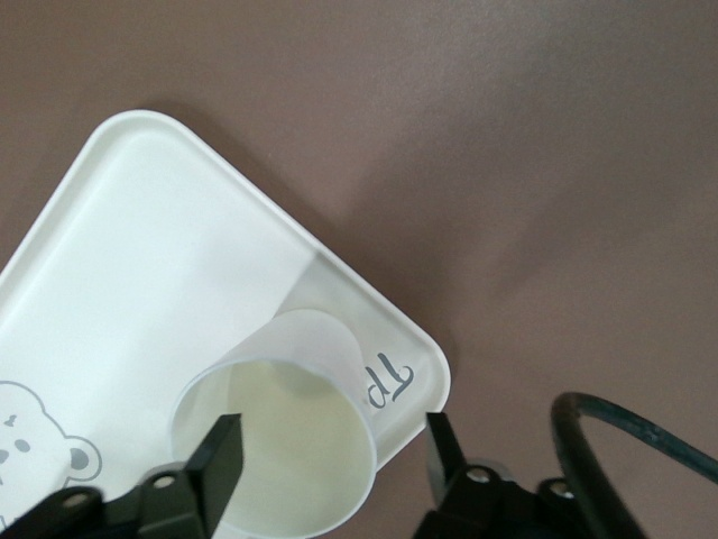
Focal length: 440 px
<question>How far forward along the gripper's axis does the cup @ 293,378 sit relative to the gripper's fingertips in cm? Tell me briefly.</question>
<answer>Looks like 7.1 cm.</answer>
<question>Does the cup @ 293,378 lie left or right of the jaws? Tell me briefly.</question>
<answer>The answer is left.</answer>
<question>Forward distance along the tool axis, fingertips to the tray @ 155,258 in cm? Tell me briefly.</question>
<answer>7.3 cm in the pointing direction.</answer>
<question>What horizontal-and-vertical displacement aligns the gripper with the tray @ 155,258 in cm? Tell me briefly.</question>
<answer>That's 9.8 cm left and 5.8 cm up.</answer>
